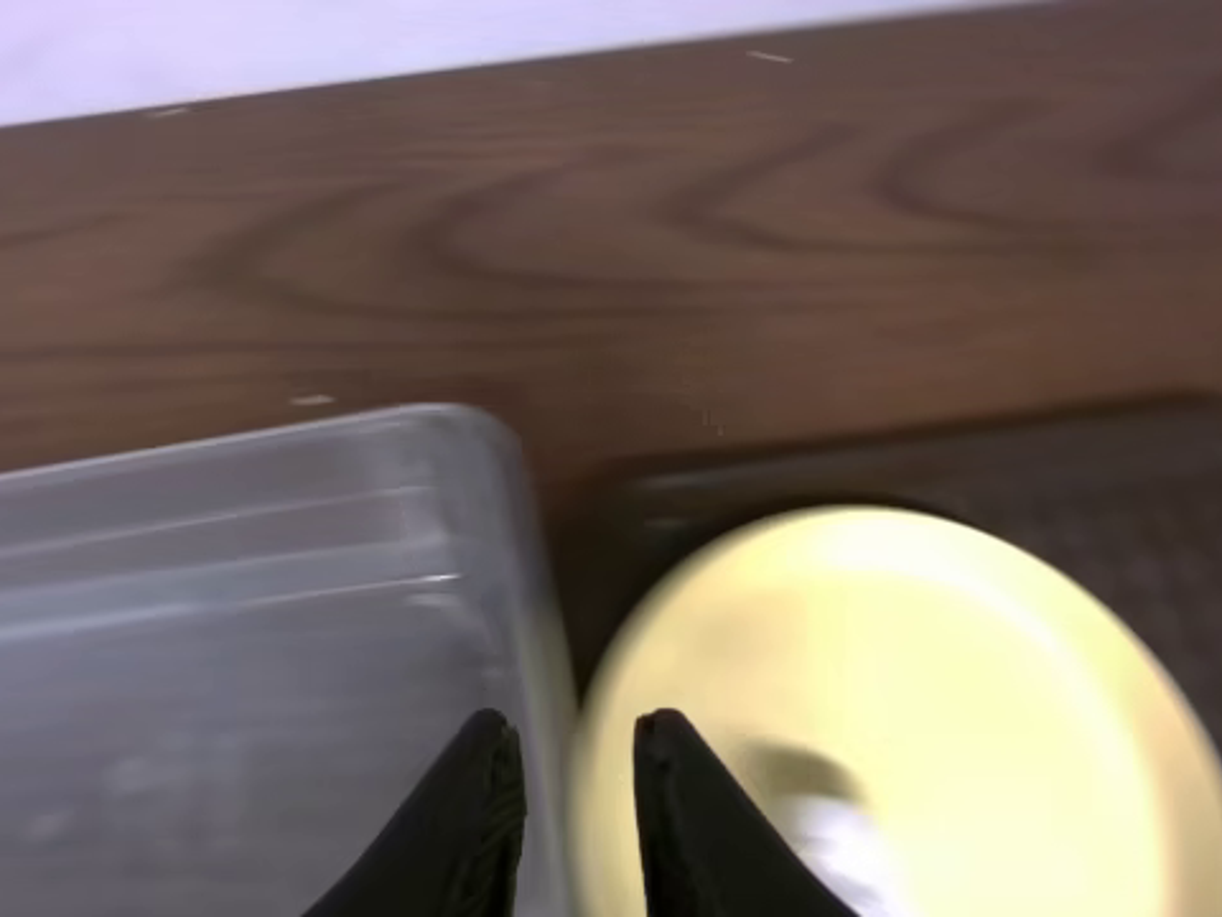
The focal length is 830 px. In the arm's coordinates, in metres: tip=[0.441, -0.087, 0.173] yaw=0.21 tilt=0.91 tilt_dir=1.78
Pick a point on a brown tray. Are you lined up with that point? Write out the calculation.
Brown tray: pixel (1192, 500)
Going straight down, the gripper lands at: (559, 817)
Error right in the picture ≈ 0.227 m
Error up in the picture ≈ 0.107 m
Picture right, in the arm's axes = (cos(yaw), sin(yaw)) = (cos(0.21), sin(0.21)) = (0.978, 0.208)
Picture up, in the arm's axes = (-sin(yaw), cos(yaw)) = (-0.208, 0.978)
Move = error right * picture right + error up * picture up = 0.227 * (0.978, 0.208) + 0.107 * (-0.208, 0.978) = (0.200, 0.152) m
New position = tip + move = (0.441, -0.087) + (0.200, 0.152) = (0.641, 0.065) m
Distance to move = sqrt(0.200^2 + 0.152^2) = 0.251 m
Lined up (within 0.02 m)? 0.251 >= 0.02, so no
